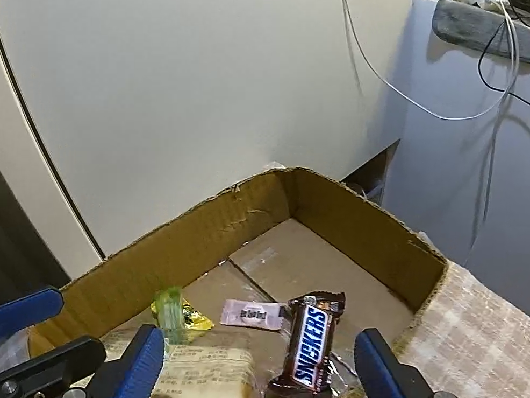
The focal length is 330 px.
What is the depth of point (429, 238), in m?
0.736
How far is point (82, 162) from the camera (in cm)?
25.4
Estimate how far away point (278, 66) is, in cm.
34.5
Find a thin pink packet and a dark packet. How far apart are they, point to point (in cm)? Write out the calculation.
Thin pink packet: at (261, 315), depth ≈ 24.9 cm
Dark packet: at (300, 385), depth ≈ 19.7 cm
Difference in the image plane ≈ 4.4 cm
Depth difference = 24.9 − 19.7 = 5.2 cm
Straight-line distance = √(difference in the image plane² + depth difference²) = √(4.4² + 5.2²) = 6.8 cm
